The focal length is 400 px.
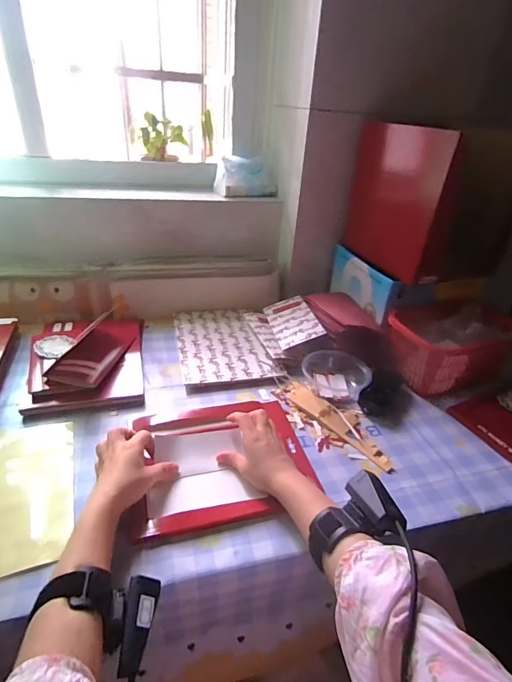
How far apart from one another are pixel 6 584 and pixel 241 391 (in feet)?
1.260

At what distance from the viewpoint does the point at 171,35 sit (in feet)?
3.484

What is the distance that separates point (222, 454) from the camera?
1.744 ft

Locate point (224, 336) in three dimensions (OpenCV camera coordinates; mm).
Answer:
(-63, -7, 797)

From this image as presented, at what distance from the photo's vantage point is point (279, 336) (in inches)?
29.80

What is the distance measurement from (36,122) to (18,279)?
0.388 m

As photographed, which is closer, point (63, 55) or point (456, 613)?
point (456, 613)

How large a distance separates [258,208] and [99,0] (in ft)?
2.076

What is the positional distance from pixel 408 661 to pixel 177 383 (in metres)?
0.488

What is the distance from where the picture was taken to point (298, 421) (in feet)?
2.008

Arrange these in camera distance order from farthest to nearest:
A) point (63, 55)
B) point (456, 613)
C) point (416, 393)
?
point (63, 55) → point (416, 393) → point (456, 613)

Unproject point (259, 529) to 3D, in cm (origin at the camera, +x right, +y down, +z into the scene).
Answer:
(0.5, 22.0, 45.6)

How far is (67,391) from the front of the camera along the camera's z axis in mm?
615

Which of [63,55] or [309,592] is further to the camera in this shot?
[63,55]

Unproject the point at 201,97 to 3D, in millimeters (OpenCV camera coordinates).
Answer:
(-156, -701, 1157)

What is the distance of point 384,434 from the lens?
601mm

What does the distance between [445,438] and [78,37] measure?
1240 millimetres

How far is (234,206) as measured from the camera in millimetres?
1283

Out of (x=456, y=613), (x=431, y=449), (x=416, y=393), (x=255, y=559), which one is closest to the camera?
(x=456, y=613)

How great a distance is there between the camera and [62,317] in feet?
2.713

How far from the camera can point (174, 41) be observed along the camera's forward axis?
1069 millimetres

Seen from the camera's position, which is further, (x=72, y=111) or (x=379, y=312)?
(x=72, y=111)

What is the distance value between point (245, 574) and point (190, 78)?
4.009 feet
